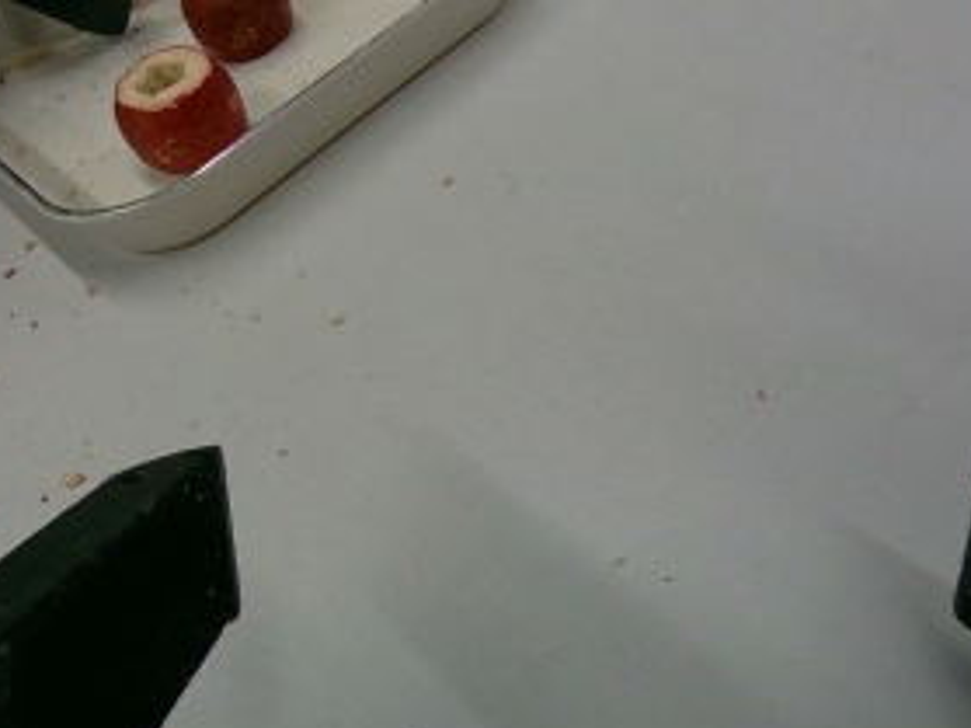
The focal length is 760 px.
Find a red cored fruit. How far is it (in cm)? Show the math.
Location: (179, 106)
Endpoints: (127, 141), (228, 73)
Size in pixels = √((228 - 127)² + (141 - 73)²) = 122 px
True size ≈ 3.0 cm
Depth = focal length · true size / size in pixels = 760 · 3.0 / 122 = 18.7 cm
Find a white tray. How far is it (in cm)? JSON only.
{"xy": [15, 78], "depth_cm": 24.4}
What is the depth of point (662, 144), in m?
0.169
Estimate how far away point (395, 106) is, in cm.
19.7
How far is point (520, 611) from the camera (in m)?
0.117
